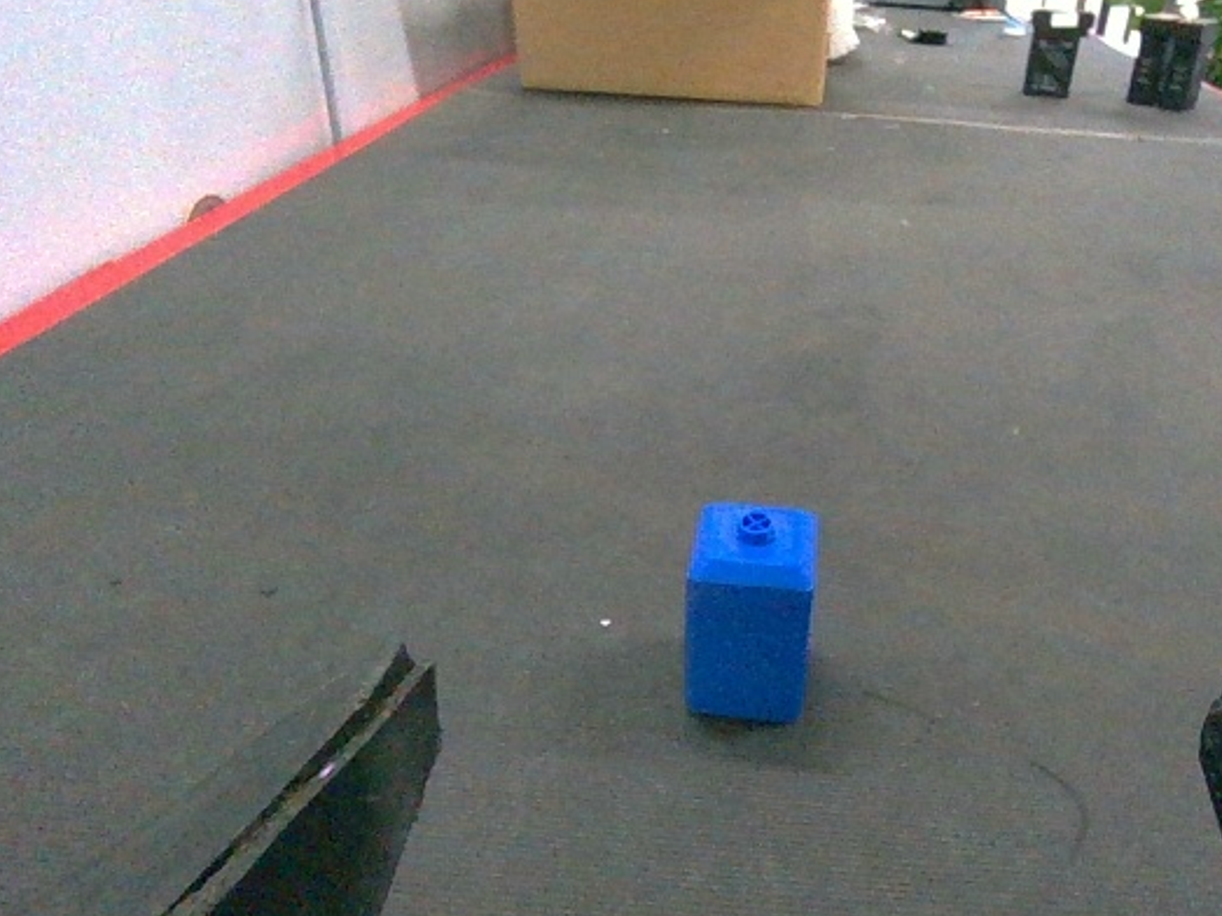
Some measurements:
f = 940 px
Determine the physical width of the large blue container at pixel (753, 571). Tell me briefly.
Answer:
Roughly 43 millimeters.
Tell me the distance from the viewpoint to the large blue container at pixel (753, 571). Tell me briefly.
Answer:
Around 328 millimeters.
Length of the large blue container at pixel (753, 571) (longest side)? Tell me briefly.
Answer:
I'd say 83 millimeters.
